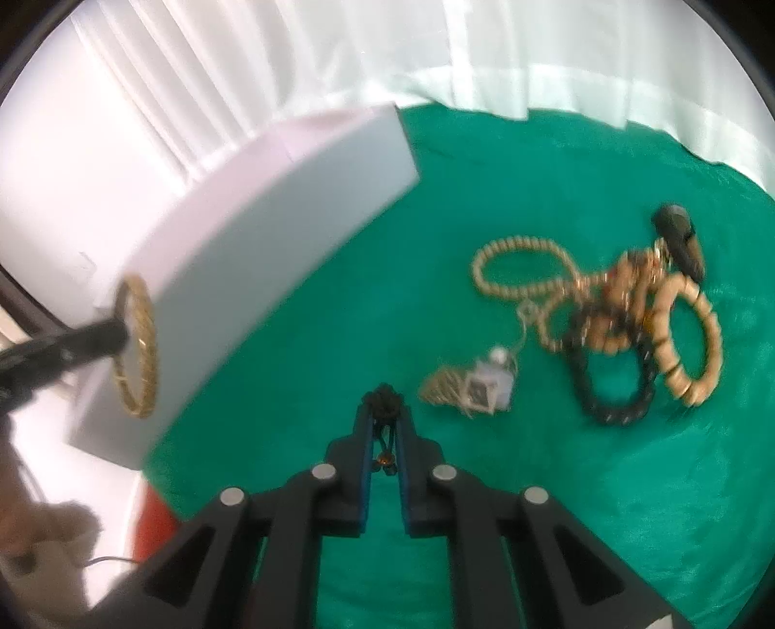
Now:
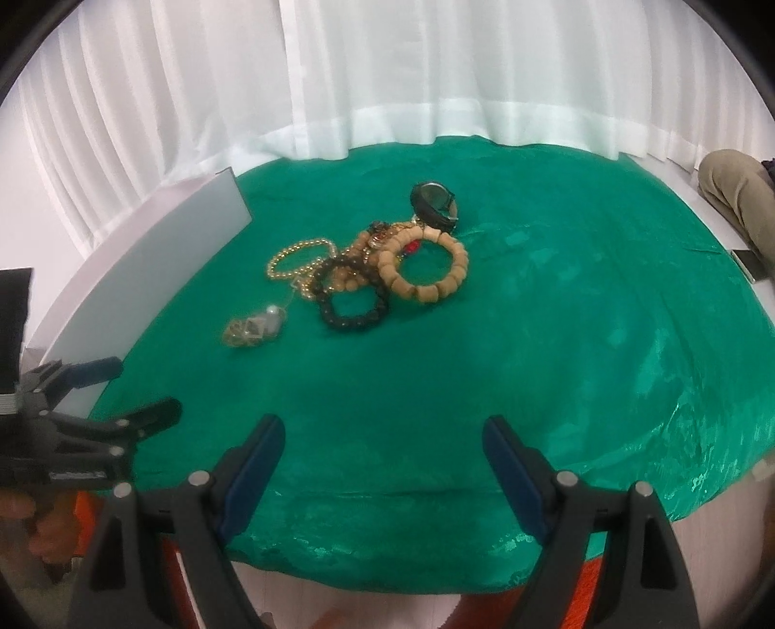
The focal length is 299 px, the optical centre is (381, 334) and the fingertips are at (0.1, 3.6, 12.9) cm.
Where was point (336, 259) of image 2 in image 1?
[605, 307]
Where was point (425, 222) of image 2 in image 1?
[681, 268]
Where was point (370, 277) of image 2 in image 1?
[635, 341]
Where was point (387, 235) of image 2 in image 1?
[643, 275]
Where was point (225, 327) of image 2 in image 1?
[428, 374]
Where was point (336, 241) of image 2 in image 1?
[572, 254]
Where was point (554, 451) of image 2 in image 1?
out of view
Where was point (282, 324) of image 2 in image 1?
[514, 386]
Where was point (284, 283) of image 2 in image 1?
[504, 305]
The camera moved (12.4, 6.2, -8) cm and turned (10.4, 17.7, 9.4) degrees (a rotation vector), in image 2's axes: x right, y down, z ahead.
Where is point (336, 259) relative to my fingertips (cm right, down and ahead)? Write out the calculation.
In image 1: (605, 307)
Lens distortion: too large to triangulate
Depth ~ 26.4 cm
Right of the camera ~ -4.1 cm
Down from the camera ~ -6.8 cm
From the fingertips = (right, down, depth) - fingertips = (-4.1, -6.8, 26.4) - (0.1, 3.6, 12.9) = (-4.2, -10.4, 13.5) cm
If I closed now, would that point be between the fingertips? no
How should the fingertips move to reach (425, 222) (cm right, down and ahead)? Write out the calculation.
In image 1: (681, 268)
Lens distortion: too large to triangulate
Depth ~ 29.6 cm
Right of the camera ~ 4.6 cm
Down from the camera ~ -11.7 cm
From the fingertips = (right, down, depth) - fingertips = (4.6, -11.7, 29.6) - (0.1, 3.6, 12.9) = (4.5, -15.3, 16.7) cm
If I closed now, would that point be between the fingertips? no
